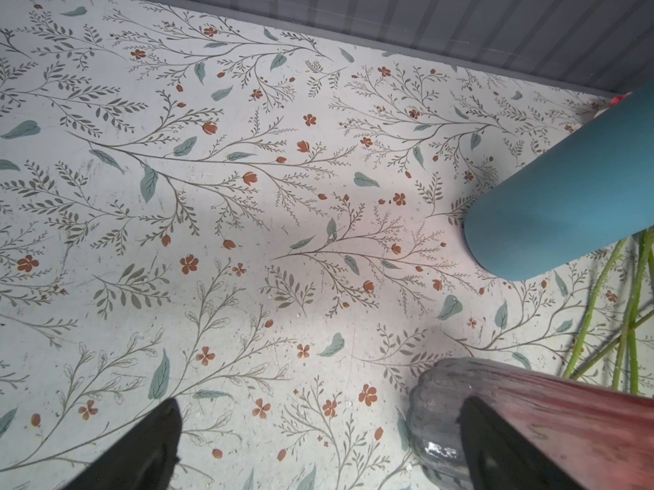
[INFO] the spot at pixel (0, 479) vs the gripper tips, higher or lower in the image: lower
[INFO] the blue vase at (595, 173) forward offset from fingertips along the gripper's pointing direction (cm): 14.3
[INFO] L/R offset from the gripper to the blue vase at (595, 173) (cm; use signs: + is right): 19.8
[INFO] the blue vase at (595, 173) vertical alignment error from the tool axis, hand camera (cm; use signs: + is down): -4.3
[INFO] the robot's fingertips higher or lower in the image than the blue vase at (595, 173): lower
